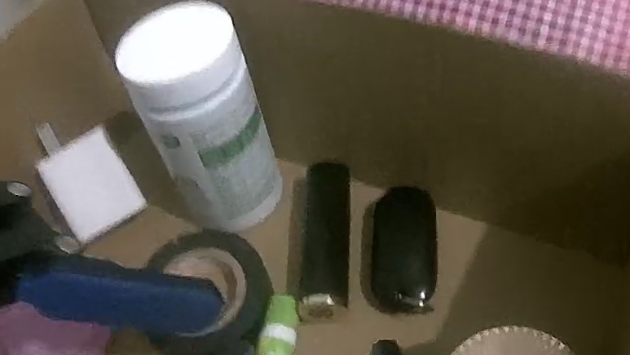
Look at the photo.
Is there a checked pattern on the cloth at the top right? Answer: Yes, the cloth at the top right has a checked pattern.
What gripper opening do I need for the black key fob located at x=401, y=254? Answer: About 3.3cm.
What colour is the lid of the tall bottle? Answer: White
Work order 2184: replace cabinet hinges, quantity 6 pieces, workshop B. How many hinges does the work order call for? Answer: The work order calls for 6 pieces.
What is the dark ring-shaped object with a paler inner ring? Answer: A roll of tape
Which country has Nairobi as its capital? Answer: Kenya
